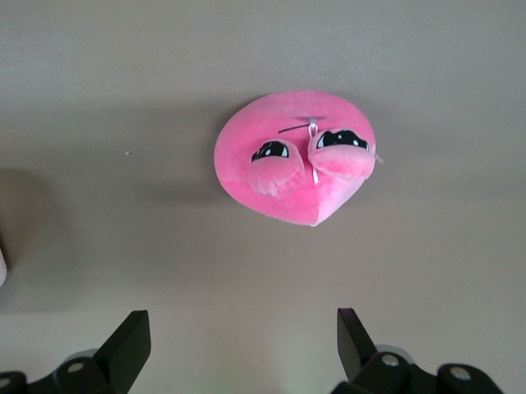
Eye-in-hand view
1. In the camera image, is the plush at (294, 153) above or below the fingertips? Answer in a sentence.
In the camera image, the plush at (294, 153) is above the fingertips.
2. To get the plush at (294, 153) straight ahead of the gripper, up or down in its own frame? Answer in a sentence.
For pointing at the plush at (294, 153), the required vertical shift in the gripper's own frame is up.
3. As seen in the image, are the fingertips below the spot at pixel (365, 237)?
Yes.
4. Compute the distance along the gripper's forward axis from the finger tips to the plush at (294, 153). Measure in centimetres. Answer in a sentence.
The plush at (294, 153) lies ahead of the gripper tips, along the gripper axis, by 11.3 centimetres.
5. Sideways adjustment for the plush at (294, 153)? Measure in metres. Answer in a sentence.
Laterally, the plush at (294, 153) lies away from the gripper tips by 0.037 metres to the right.
